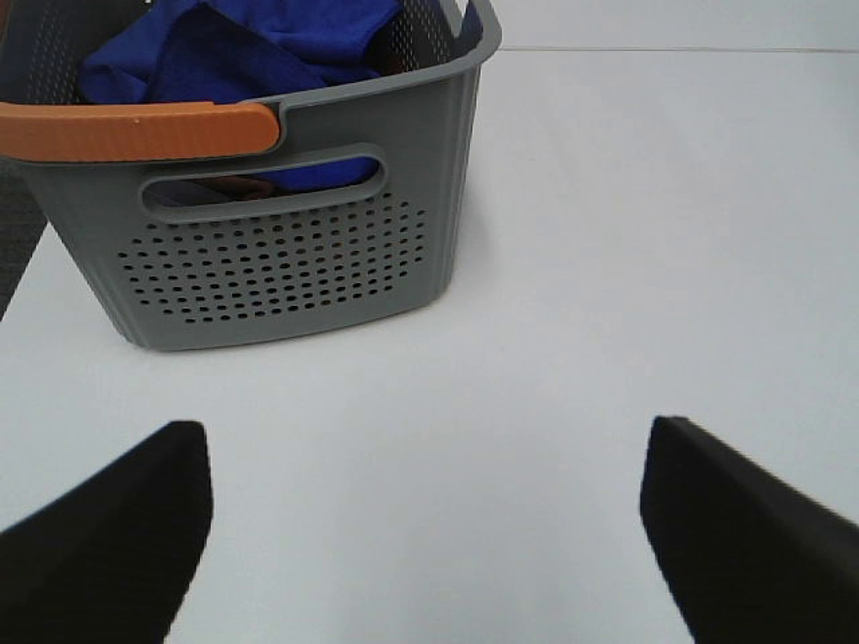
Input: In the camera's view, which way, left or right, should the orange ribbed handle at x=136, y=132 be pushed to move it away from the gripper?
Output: left
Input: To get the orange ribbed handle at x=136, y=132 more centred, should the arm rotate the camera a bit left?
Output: yes
